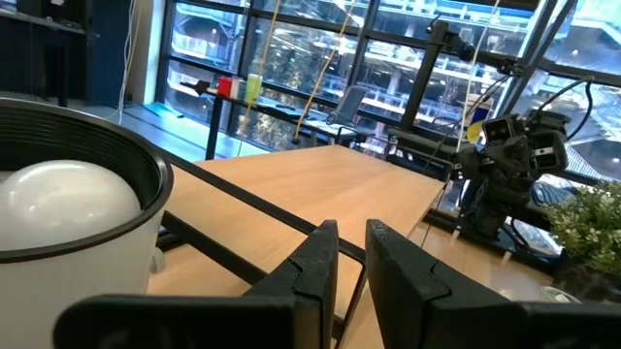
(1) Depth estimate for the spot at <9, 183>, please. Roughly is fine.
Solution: around 5 in
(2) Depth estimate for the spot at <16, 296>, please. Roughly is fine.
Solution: around 4 in
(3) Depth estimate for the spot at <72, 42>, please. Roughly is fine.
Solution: around 111 in
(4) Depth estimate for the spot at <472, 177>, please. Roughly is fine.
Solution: around 23 in
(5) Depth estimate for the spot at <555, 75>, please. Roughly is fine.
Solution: around 112 in
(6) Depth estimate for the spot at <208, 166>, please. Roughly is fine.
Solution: around 12 in
